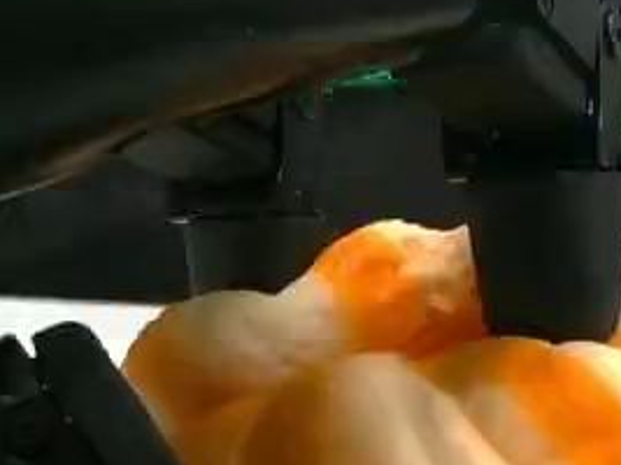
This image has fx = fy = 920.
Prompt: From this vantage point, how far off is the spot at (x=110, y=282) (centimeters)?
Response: 61.9 cm

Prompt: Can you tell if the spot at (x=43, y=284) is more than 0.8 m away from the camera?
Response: no

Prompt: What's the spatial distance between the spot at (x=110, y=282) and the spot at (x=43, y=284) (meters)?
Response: 0.041 m

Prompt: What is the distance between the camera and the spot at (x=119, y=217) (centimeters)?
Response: 62.7 cm

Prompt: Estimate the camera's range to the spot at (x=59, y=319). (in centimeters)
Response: 45.3 cm

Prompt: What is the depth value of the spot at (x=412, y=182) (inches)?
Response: 27.4 in

